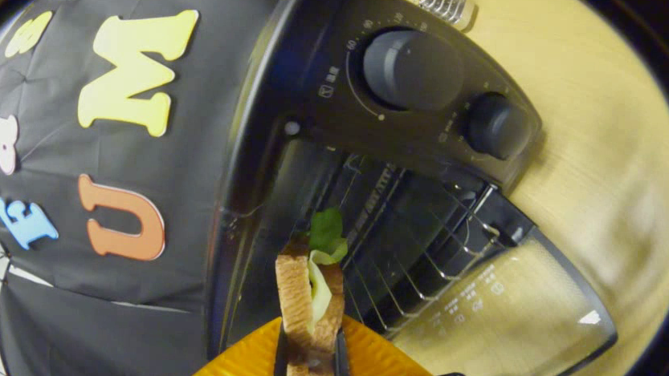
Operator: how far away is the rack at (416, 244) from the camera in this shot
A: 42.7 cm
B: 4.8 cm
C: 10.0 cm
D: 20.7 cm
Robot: D
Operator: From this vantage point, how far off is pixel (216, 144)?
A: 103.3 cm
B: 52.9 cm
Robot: B
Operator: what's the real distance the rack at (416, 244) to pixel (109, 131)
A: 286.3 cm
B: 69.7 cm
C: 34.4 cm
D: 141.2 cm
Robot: B
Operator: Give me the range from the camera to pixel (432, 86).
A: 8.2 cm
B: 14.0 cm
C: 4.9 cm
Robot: A
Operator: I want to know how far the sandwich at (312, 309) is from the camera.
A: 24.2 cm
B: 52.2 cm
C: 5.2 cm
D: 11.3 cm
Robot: D
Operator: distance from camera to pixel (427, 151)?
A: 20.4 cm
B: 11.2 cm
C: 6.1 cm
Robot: B
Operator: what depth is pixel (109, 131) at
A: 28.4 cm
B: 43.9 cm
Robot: B
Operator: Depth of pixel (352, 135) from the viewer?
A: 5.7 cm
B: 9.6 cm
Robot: B
